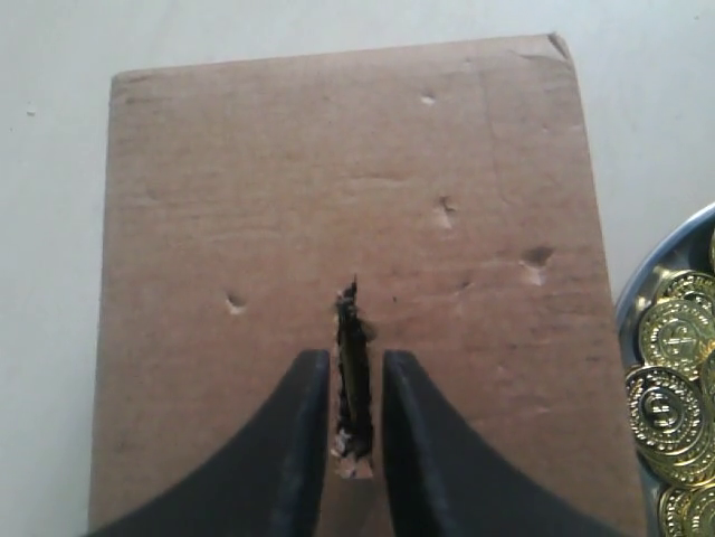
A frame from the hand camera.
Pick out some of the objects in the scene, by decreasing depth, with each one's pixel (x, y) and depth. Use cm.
round metal tray: [687, 246], 23.3 cm
gold coin: [696, 286], 23.2 cm
gold coin: [677, 335], 22.9 cm
gold coin: [707, 370], 22.6 cm
gold coin: [667, 412], 22.3 cm
gold coin: [674, 502], 21.8 cm
brown cardboard sheet: [454, 181], 15.0 cm

